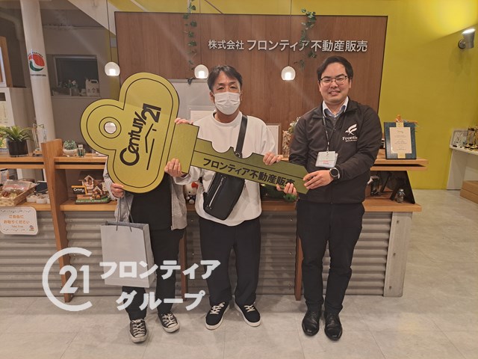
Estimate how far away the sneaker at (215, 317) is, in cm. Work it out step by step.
Edges: (223, 302), (210, 330)
Real size across the view ≈ 21.7 cm
Size in the image = √((223 − 210)² + (330 − 302)²) = 31 px
Focal length ≈ 330 px
Depth = focal length × real size ÷ size in the image = 330 × 21.7 ÷ 31 = 231.0 cm
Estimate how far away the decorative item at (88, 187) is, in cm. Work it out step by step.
Edges: (71, 189), (105, 189)
Real size across the view ≈ 25.2 cm
Size in the image = 105 − 71 = 34 px
Depth = focal length × real size ÷ size in the image = 330 × 25.2 ÷ 34 = 244.6 cm
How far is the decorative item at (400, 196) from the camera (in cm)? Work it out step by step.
Edges: (401, 188), (398, 202)
Real size across the view ≈ 11.0 cm
Size in the image = √((401 − 398)² + (202 − 188)²) = 14 px
Depth = focal length × real size ÷ size in the image = 330 × 11.0 ÷ 14 = 259.3 cm
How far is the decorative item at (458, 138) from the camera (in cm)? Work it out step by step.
Edges: (459, 129), (459, 148)
Real size across the view ≈ 31.1 cm
Size in the image = 148 − 129 = 19 px
Depth = focal length × real size ÷ size in the image = 330 × 31.1 ÷ 19 = 540.2 cm
